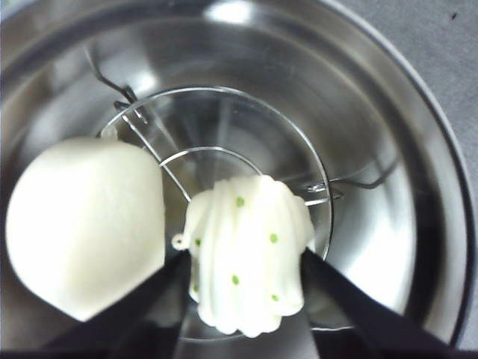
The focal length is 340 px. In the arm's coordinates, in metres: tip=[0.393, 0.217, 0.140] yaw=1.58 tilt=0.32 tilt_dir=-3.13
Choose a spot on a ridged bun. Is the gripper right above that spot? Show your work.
Ridged bun: pixel (251, 254)
Spot straight below the gripper: (247, 259)
Gap right in the picture ≈ 0.001 m
Gap up in the picture ≈ 0.006 m
Picture right, in the arm's axes = (cos(yaw), sin(yaw)) = (cos(1.58), sin(1.58)) = (-0.009, 1.000)
Picture up, in the arm's axes = (-sin(yaw), cos(yaw)) = (-1.000, -0.009)
Move = gap right · picture right + gap up · picture up = 0.001 · (-0.009, 1.000) + 0.006 · (-1.000, -0.009) = (-0.006, 0.001) m
Goal = tip + move = (0.393, 0.217) + (-0.006, 0.001) = (0.387, 0.218) m
Distance to move = √((-0.006)² + 0.001²) = 0.006 m
Lined up (within 0.02 m)? 0.006 < 0.02, so yes
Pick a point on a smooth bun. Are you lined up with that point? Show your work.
Smooth bun: pixel (83, 224)
Spot straight below the gripper: (247, 259)
Gap right in the picture ≈ -0.053 m
Gap up in the picture ≈ 0.014 m
Picture right, in the arm's axes = (cos(yaw), sin(yaw)) = (cos(1.58), sin(1.58)) = (-0.009, 1.000)
Picture up, in the arm's axes = (-sin(yaw), cos(yaw)) = (-1.000, -0.009)
Move = gap right · picture right + gap up · picture up = -0.053 · (-0.009, 1.000) + 0.014 · (-1.000, -0.009) = (-0.014, -0.053) m
Goal = tip + move = (0.393, 0.217) + (-0.014, -0.053) = (0.379, 0.164) m
Distance to move = √((-0.014)² + (-0.053)²) = 0.055 m
Lined up (within 0.02 m)? 0.055 ≥ 0.02, so no
